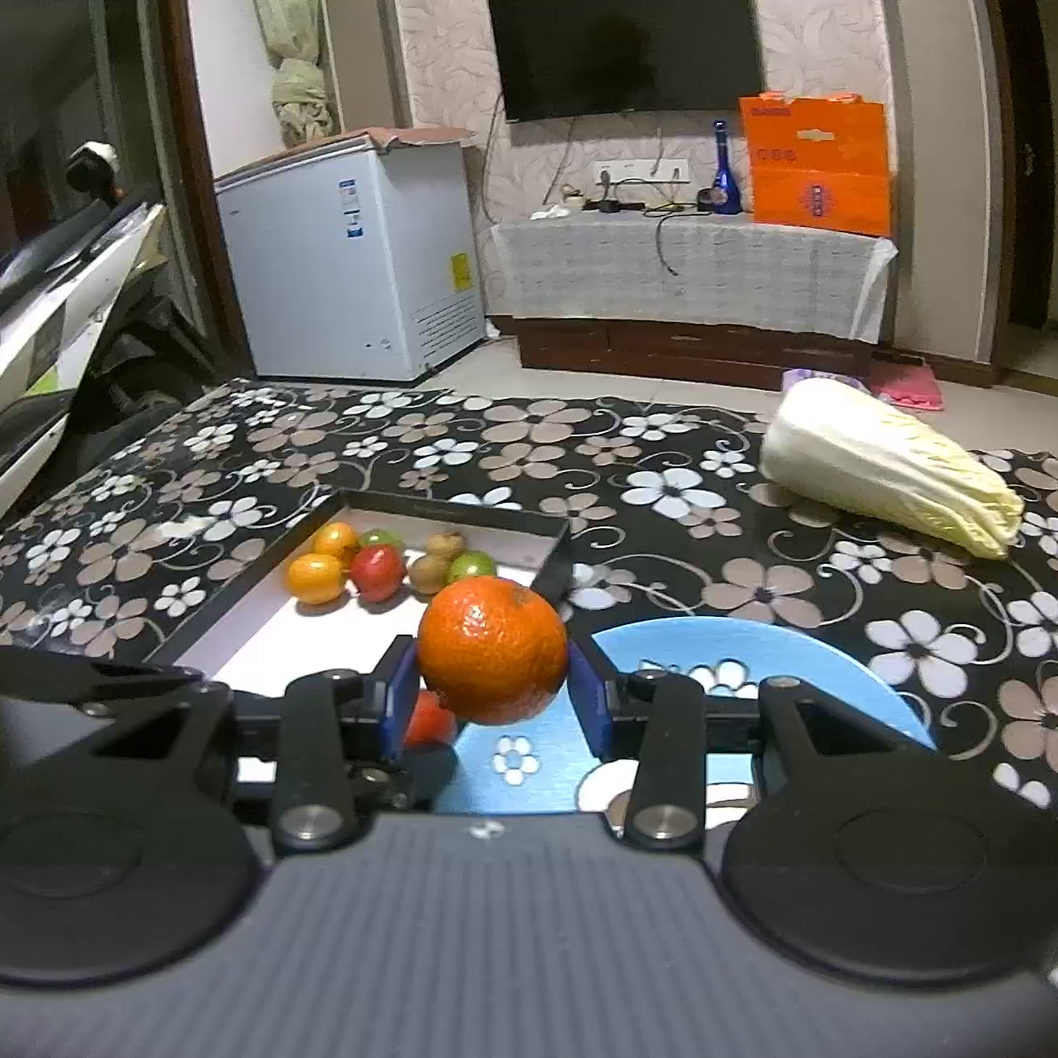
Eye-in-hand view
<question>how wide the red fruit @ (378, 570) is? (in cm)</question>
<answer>roughly 3.3 centimeters</answer>
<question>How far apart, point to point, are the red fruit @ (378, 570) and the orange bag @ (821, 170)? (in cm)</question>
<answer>roughly 161.6 centimeters</answer>
